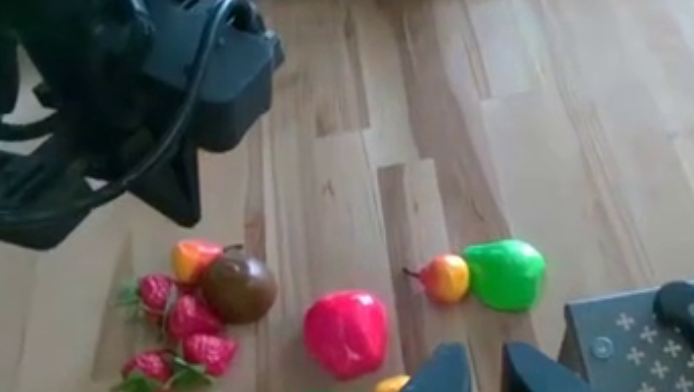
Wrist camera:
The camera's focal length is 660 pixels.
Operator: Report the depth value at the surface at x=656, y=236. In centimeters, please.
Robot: Around 43.1 cm
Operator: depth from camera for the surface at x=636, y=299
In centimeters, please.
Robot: Around 27.3 cm
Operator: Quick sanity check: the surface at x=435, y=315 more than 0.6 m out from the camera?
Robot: No
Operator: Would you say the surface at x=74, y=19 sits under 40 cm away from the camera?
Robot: Yes
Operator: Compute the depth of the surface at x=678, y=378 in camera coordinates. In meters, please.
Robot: Around 0.251 m
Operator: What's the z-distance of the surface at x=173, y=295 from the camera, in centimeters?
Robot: Around 45.5 cm
